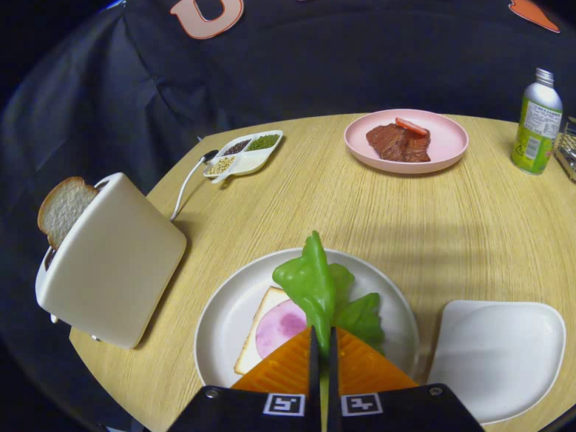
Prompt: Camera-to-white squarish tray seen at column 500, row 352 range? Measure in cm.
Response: 10.9cm

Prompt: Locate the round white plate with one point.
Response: column 219, row 318

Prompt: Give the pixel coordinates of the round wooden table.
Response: column 511, row 245

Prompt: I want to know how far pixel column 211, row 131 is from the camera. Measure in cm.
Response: 93.8cm

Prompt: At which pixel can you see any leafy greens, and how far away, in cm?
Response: column 319, row 288, 15.0cm

